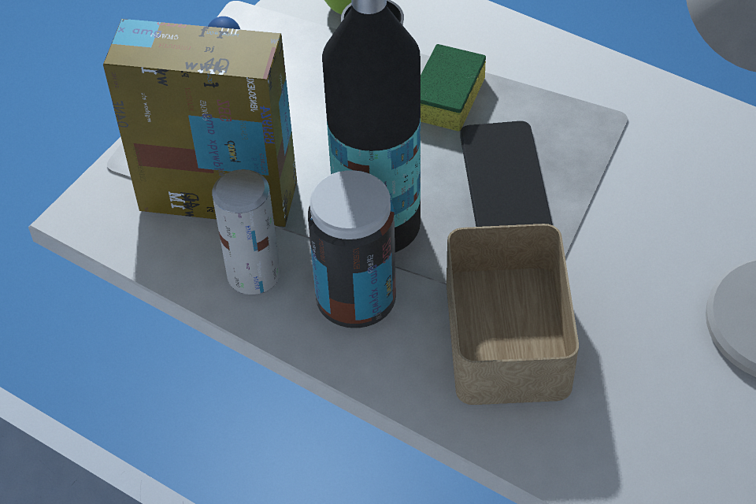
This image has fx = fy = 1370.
> The phone @ (504, 175) is less than 0.6 m from camera, true?
no
> The can @ (246, 231) is less than 3 m from camera, true?
yes
> The bin @ (510, 314) is less than 0.75 m from camera, true?
no
> Pixel (481, 187) is less than 1.8 m from camera, true?
yes
> The sponge @ (450, 86) is less than 3 m from camera, true?
yes
> Pixel (321, 212) is less than 2 m from camera, true?
yes
> Where along the depth axis is pixel (227, 166), counting from the camera? Roughly is fine.
1.3 m
